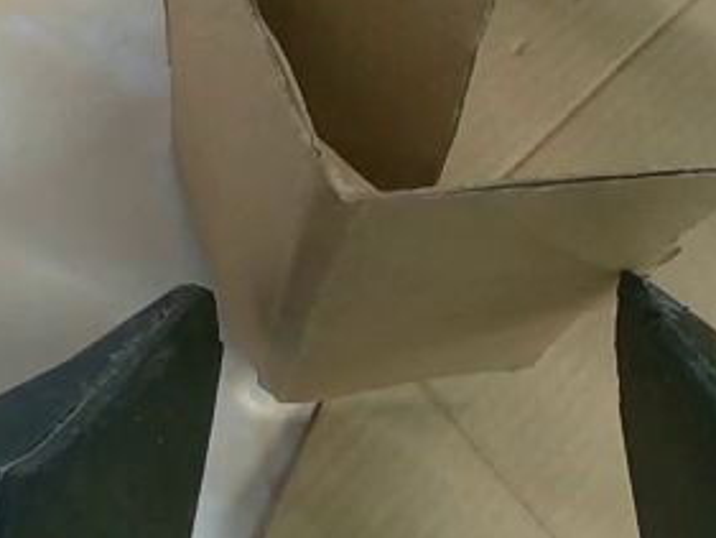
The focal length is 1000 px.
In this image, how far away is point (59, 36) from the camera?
0.19m

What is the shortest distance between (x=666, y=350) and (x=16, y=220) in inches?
4.56

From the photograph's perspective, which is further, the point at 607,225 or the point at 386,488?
the point at 386,488

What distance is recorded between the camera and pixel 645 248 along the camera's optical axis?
5.61 inches

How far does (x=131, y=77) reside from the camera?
19.2cm

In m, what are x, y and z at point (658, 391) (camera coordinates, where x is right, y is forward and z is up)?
(0.036, 0.121, -0.015)

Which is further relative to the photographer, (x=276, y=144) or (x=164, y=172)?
(x=164, y=172)

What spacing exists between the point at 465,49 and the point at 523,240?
0.106 ft

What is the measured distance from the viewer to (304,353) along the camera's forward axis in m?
0.15

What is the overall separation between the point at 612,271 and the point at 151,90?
0.10 metres

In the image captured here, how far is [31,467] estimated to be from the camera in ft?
0.28

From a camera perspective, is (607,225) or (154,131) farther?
(154,131)

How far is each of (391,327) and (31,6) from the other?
0.10 meters

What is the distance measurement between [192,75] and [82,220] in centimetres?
5.2

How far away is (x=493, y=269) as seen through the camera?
5.30 inches

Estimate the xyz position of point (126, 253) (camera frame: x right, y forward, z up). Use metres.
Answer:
(-0.042, 0.184, 0.003)

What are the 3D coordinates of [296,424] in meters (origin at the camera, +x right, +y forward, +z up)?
(-0.011, 0.186, -0.028)

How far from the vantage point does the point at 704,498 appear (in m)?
0.10

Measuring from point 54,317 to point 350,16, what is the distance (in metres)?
0.09

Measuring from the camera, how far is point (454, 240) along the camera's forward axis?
121 mm

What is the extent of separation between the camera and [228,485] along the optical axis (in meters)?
0.18
